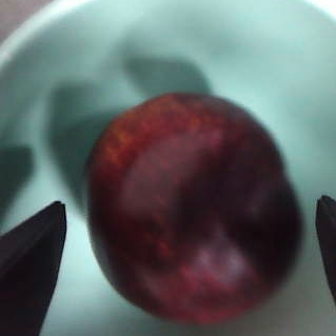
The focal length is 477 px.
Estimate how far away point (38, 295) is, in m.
0.105
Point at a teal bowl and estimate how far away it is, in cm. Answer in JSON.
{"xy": [328, 70], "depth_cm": 13.6}
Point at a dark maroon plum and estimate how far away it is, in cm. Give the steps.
Position in the image: (191, 208)
Endpoints: (147, 100), (231, 318)
Span in pixels = √((231 − 147)² + (318 − 100)²) = 234 px
True span ≈ 5.8 cm
Distance = focal length × true span ÷ span in pixels = 477 × 5.8 ÷ 234 = 11.8 cm
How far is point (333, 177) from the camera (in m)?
0.151
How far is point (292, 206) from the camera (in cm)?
12.2
